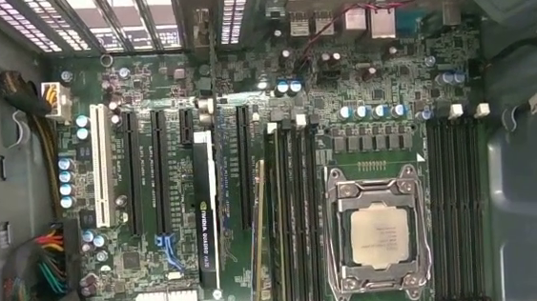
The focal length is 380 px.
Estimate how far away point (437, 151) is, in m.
0.28
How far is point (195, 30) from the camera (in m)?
0.22
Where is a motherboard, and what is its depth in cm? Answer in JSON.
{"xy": [375, 264], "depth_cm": 27.8}
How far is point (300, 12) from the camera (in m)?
0.26
